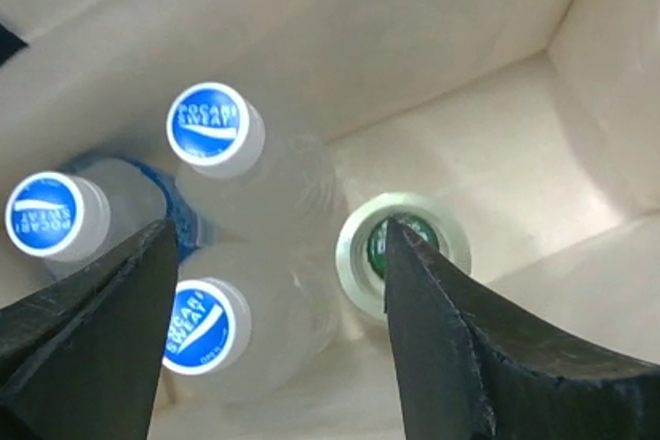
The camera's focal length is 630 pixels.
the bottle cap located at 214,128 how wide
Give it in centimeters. Something like 3.4 centimeters.
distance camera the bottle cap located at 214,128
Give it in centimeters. The depth is 21.2 centimeters.
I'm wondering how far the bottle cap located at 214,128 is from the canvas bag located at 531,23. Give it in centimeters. Best guess: 21.3 centimeters.
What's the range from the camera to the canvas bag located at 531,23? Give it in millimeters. 343 millimeters or so.
